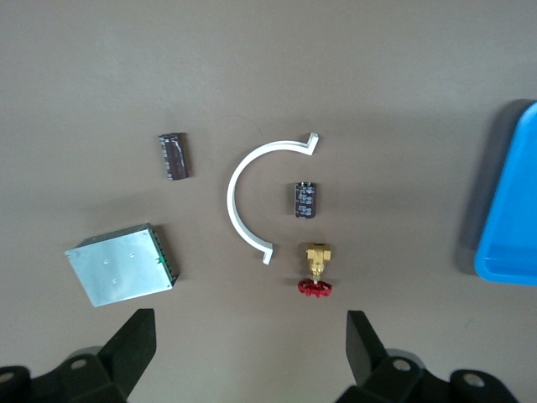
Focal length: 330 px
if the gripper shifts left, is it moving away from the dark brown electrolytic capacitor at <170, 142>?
no
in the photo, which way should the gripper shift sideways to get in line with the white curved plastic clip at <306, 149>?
right
